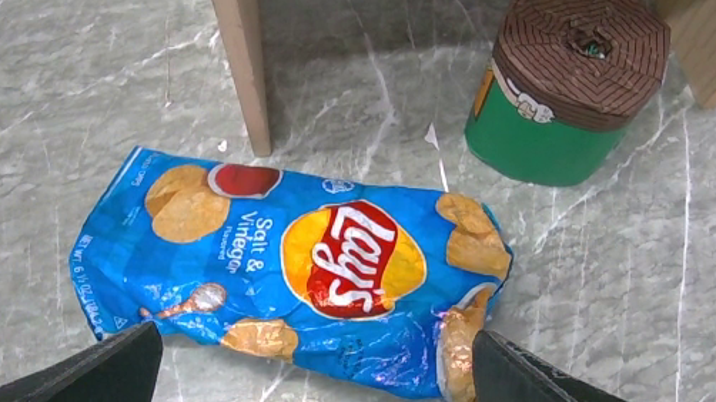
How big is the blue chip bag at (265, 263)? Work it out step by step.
True size ≈ 27.8 cm
Edge pixels: (83, 229), (489, 307)
Size in pixels = sqrt((489 - 83)^2 + (307 - 229)^2) = 413 px
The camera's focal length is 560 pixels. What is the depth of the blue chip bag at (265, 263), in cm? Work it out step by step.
Depth = focal length * true size / size in pixels = 560 * 27.8 / 413 = 37.7 cm
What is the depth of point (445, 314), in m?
0.332
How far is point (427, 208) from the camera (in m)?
0.405
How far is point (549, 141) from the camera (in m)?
0.397
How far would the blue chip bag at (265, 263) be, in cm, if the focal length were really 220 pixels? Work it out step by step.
Depth = focal length * true size / size in pixels = 220 * 27.8 / 413 = 14.8 cm
